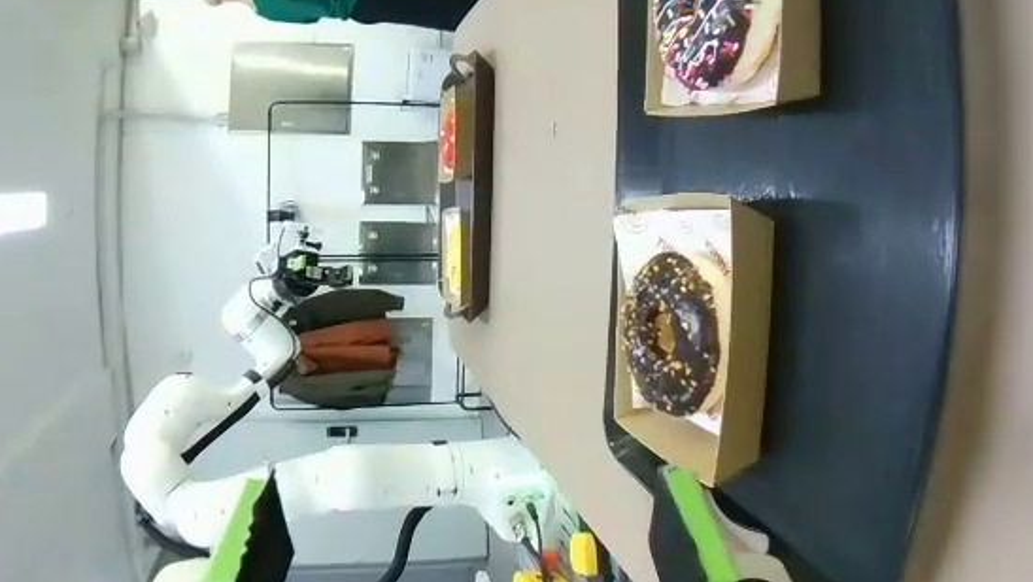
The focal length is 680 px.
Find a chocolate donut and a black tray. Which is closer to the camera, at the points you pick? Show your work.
Chocolate donut: pixel (671, 318), depth ~ 36.6 cm
Black tray: pixel (856, 169), depth ~ 26.0 cm
Comparison: 26.0 < 36.6
Closer: black tray
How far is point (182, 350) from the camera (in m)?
4.309
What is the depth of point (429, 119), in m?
4.524
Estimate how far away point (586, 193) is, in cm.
59.9
